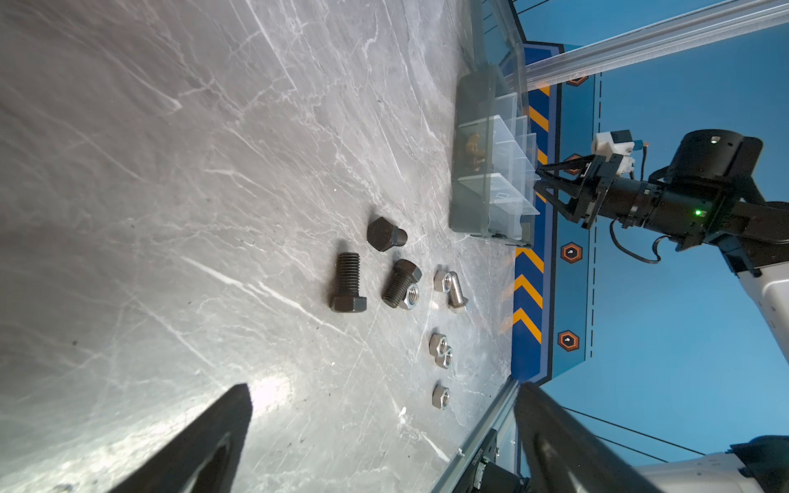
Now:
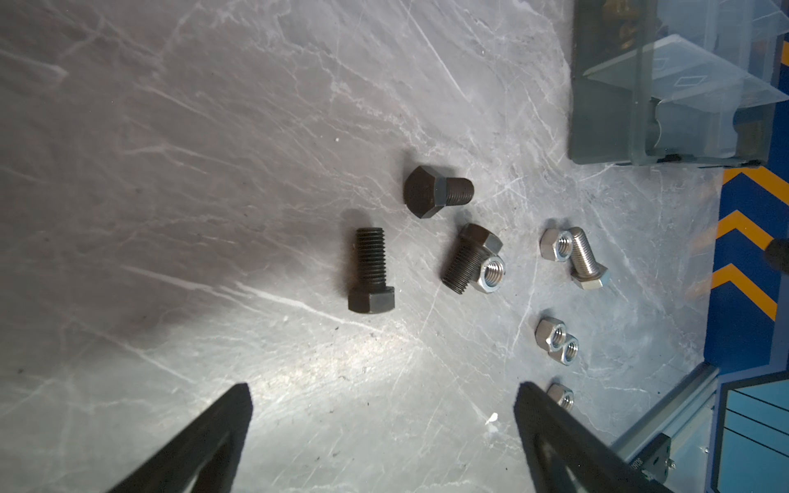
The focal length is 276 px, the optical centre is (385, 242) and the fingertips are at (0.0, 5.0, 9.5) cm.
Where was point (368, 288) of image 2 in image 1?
[350, 294]
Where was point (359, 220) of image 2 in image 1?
[341, 247]
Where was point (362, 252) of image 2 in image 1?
[344, 269]
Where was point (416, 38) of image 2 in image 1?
[381, 137]
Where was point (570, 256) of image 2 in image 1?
[449, 290]
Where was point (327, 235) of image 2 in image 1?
[321, 255]
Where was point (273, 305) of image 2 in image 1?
[280, 303]
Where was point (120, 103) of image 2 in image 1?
[211, 135]
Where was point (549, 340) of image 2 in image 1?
[438, 348]
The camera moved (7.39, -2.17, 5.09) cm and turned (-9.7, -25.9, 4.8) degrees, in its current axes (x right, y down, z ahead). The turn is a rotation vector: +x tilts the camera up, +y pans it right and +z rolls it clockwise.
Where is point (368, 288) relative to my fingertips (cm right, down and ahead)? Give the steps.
Match in image 1: (350, 294)
Lens distortion: small
Without the rotation = (350, 294) rotated by (9.7, 25.9, -4.8) degrees = (481, 245)
Parallax in x = 481 - 368 = 113 px
Pixels from centre = 481 - 385 = 96 px
Depth = (focal length · move right - pixels from centre · move ahead) / parallax = (276 · 7.39 - 96 · 5.09) / 113 = (2039.64 - 488.64) / 113 = 1551 / 113 = 13.7 cm
Right of the camera ≈ -0.9 cm
Down from the camera ≈ 2.1 cm
From the fingertips = (right, down, depth) - fingertips = (-0.9, 2.1, 13.7) - (0.0, 5.0, 9.5) = (-0.9, -2.9, 4.2) cm
Between the fingers? no
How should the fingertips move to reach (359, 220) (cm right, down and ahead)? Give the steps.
Match in image 1: (341, 247)
Lens distortion: small
Without the rotation = (341, 247) rotated by (9.7, 25.9, -4.8) degrees = (467, 197)
Parallax in x = 467 - 359 = 108 px
Pixels from centre = 467 - 385 = 82 px
Depth = (focal length · move right - pixels from centre · move ahead) / parallax = (276 · 7.39 - 82 · 5.09) / 108 = (2039.64 - 417.38) / 108 = 1622.26 / 108 = 15.0 cm
Right of the camera = (x - centre x) · depth / focal length = (359 - 385) · 15.0 / 276 = -1.4 cm
Down from the camera = (y - centre y) · depth / focal length = (220 - 242) · 15.0 / 276 = -1.2 cm
From the fingertips = (right, down, depth) - fingertips = (-1.4, -1.2, 15.0) - (0.0, 5.0, 9.5) = (-1.4, -6.2, 5.5) cm
Between the fingers? no
